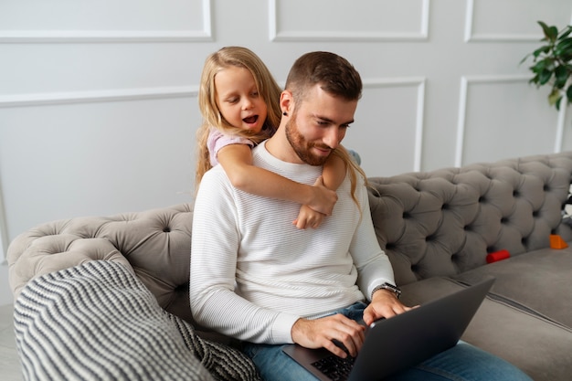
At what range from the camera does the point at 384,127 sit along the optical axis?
311cm

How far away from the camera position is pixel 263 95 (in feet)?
4.61

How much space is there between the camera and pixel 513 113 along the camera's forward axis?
361 cm

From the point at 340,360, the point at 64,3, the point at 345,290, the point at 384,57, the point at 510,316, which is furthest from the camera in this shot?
the point at 384,57

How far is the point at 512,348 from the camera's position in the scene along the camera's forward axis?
53.2 inches

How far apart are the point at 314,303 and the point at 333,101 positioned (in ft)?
1.53

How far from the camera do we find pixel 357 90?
1.17 meters

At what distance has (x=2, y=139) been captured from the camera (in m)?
2.18

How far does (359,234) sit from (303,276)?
228mm

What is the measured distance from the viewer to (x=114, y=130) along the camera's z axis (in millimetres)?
2371

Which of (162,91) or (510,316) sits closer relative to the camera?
(510,316)

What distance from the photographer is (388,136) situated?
3.15 m

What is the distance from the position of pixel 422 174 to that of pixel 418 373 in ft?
3.15

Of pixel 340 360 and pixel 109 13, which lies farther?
pixel 109 13

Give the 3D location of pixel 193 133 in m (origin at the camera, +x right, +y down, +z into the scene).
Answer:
(-0.46, -0.28, 2.56)

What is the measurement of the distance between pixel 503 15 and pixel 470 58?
0.38 metres

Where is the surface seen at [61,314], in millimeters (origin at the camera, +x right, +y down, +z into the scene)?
(-377, 209, 874)

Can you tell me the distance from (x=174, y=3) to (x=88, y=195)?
0.97m

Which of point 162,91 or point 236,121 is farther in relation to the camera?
point 162,91

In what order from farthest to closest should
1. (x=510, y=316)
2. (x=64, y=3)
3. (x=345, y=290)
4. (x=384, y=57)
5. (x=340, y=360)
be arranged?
(x=384, y=57), (x=64, y=3), (x=510, y=316), (x=345, y=290), (x=340, y=360)

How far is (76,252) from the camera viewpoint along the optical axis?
1151mm

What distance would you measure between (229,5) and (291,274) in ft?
5.53

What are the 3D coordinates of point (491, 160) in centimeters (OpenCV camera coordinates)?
(143, -21, 364)
